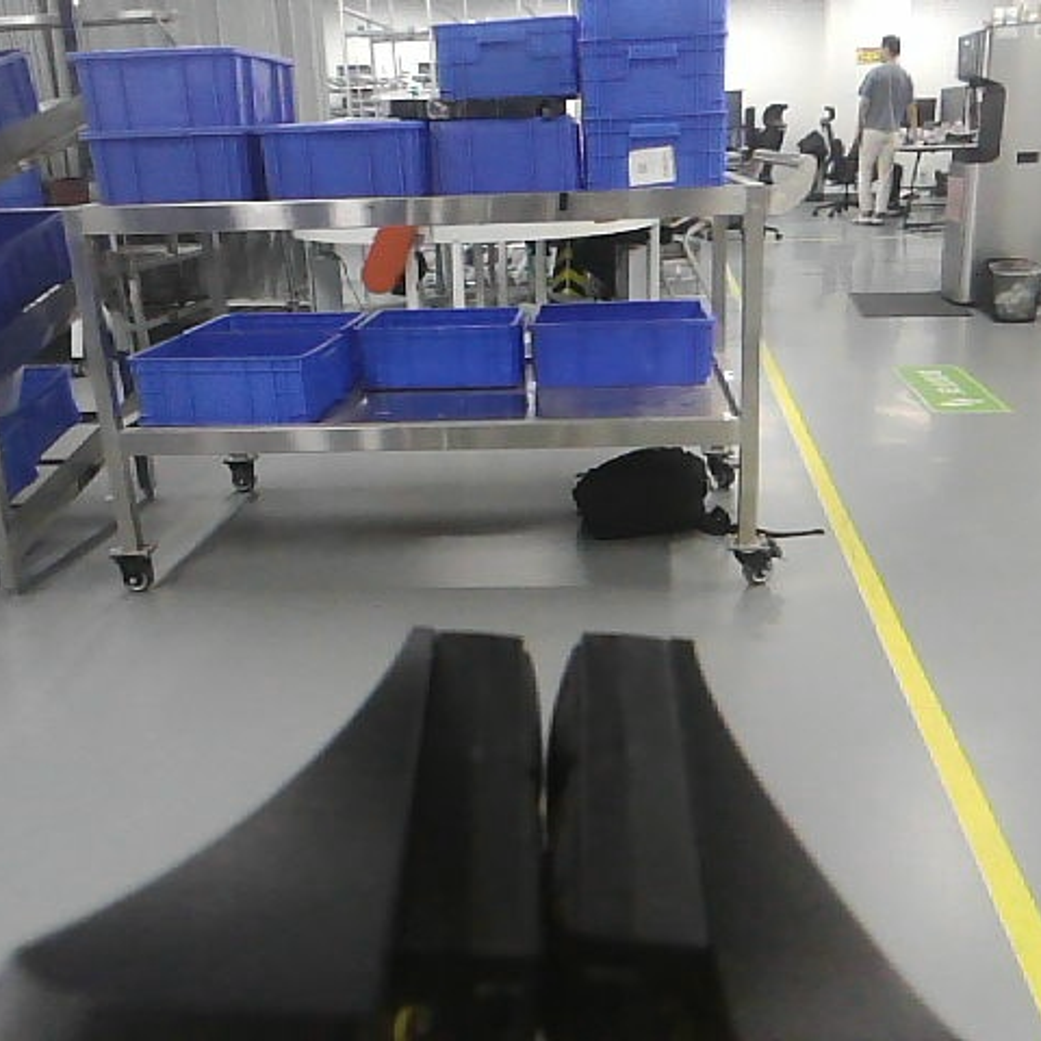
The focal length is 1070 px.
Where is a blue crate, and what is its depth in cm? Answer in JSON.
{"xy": [521, 55], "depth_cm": 225.0}
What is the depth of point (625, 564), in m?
2.445
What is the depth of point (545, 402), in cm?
246.7
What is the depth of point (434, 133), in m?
2.272
